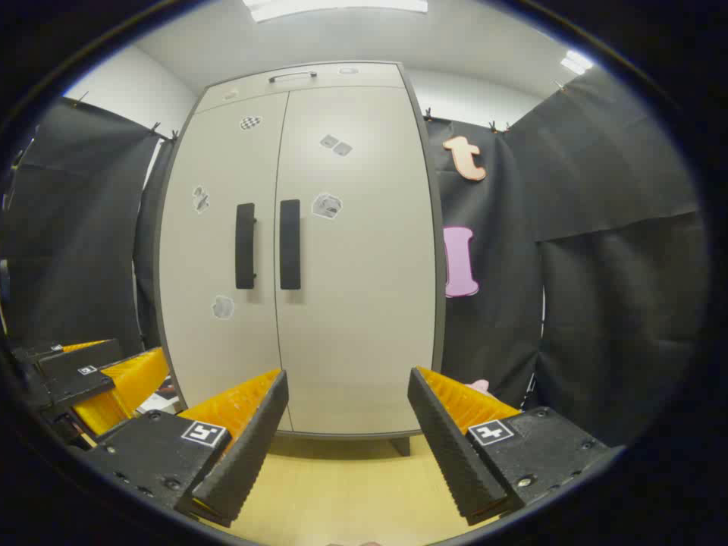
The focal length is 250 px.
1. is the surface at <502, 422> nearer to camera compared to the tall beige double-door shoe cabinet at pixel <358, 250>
yes
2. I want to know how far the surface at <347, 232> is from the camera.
0.368 metres, roughly.
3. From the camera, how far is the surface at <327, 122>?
About 0.370 metres from the camera.
